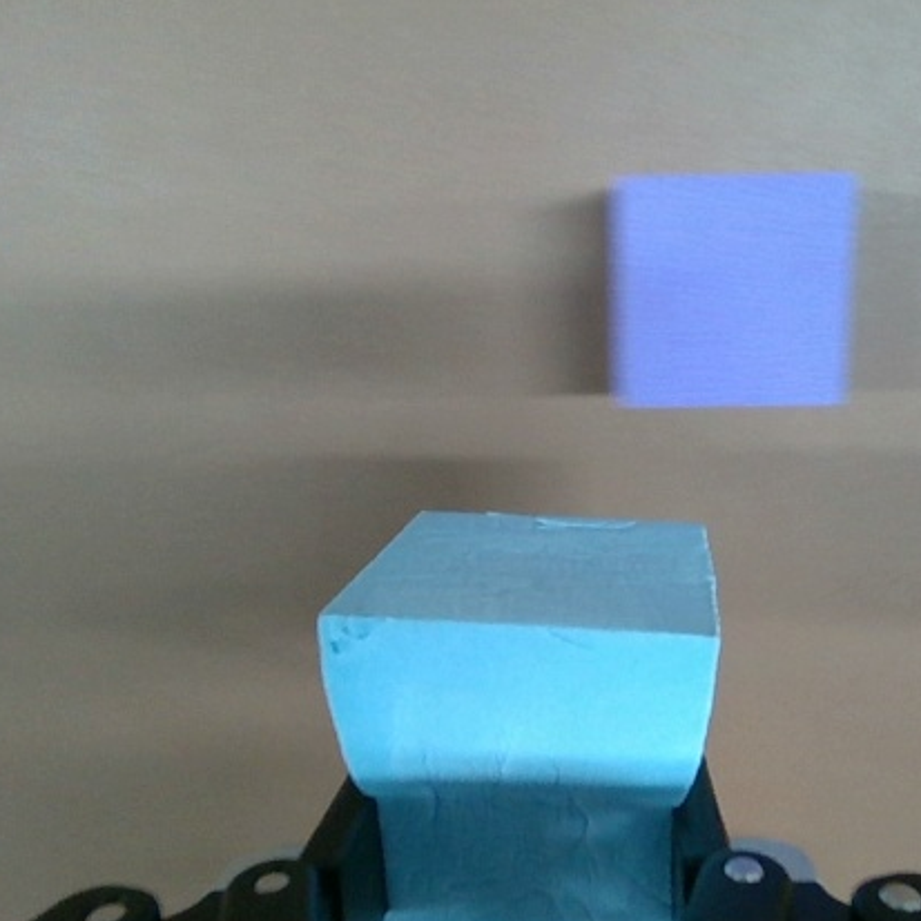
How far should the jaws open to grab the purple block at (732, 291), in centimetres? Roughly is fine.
About 6cm, judging by the image.

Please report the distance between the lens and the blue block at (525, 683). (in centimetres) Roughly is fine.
It's 13cm away.

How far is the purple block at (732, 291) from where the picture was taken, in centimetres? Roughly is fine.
Around 21cm.

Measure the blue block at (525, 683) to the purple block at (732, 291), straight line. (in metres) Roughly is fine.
My estimate is 0.12m.

